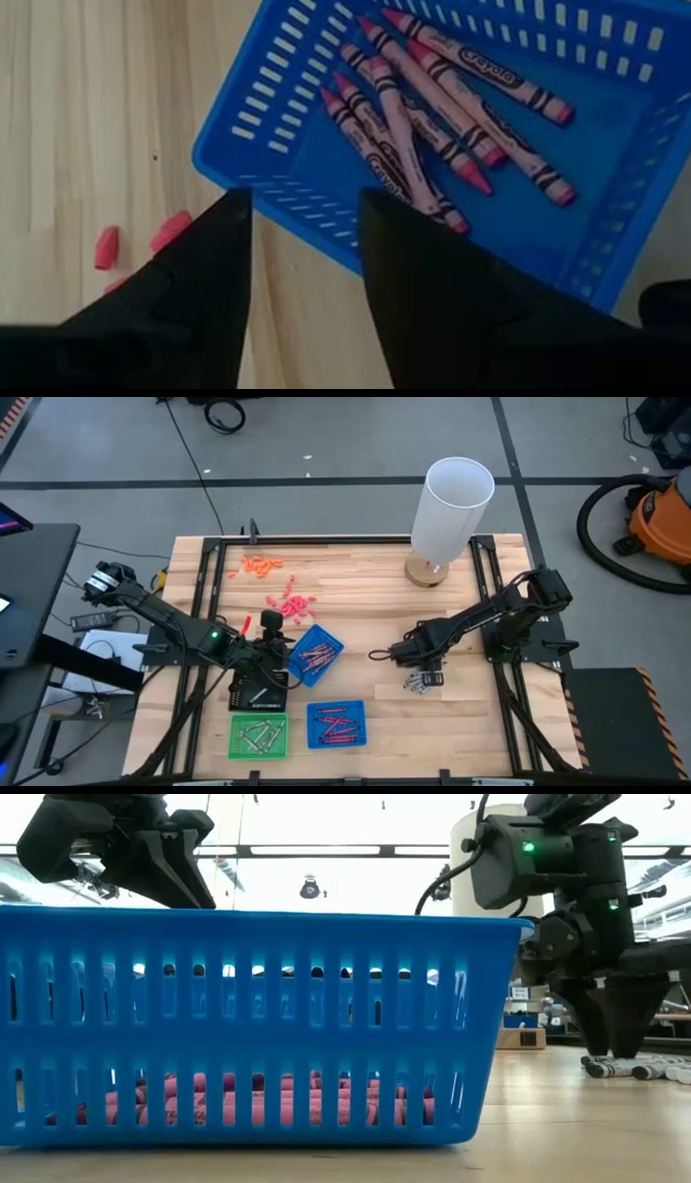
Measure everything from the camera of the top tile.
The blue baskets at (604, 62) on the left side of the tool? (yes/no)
No.
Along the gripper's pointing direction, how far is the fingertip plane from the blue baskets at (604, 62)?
Estimated 96 millimetres.
